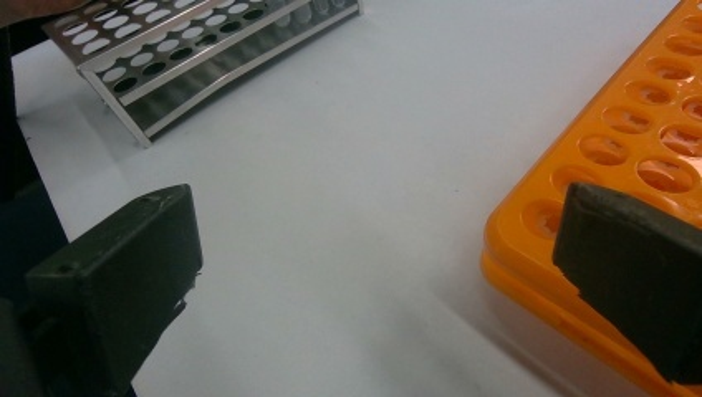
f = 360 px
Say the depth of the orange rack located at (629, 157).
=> Depth: 142 mm.
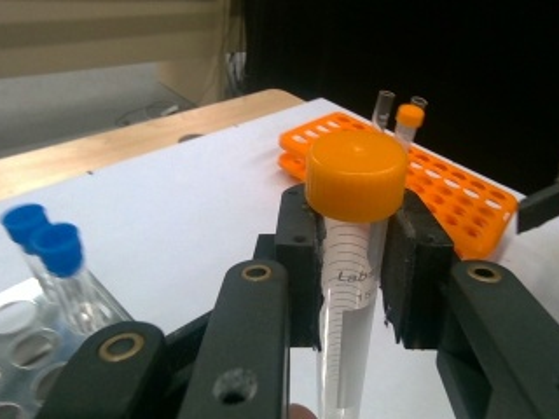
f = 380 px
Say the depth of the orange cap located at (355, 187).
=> Depth: 84 mm.
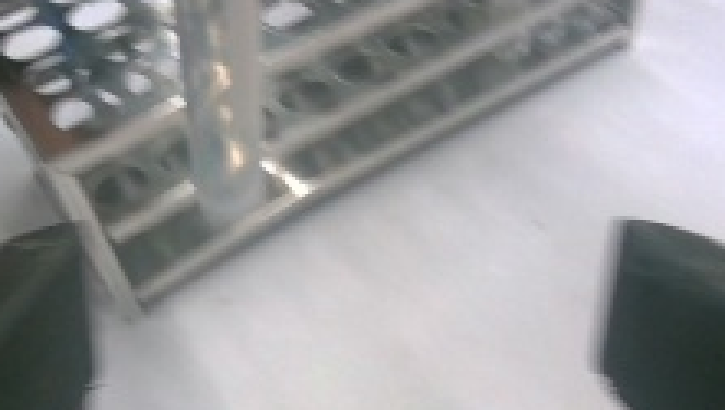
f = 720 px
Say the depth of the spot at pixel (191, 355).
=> Depth: 225 mm.
